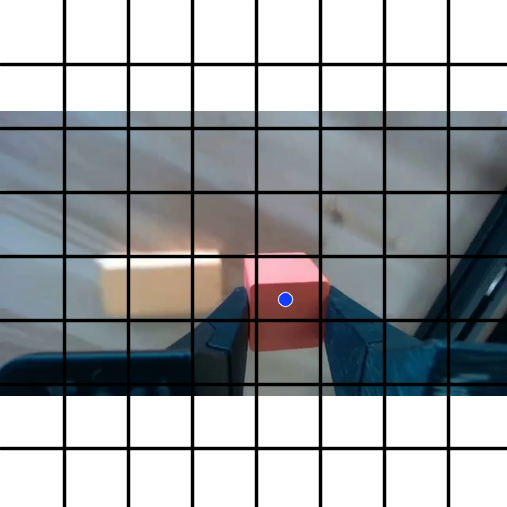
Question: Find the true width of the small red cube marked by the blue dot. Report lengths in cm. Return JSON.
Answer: {"value_cm": 2.9}

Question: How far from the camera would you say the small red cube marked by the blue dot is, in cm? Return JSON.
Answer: {"value_cm": 9.4}

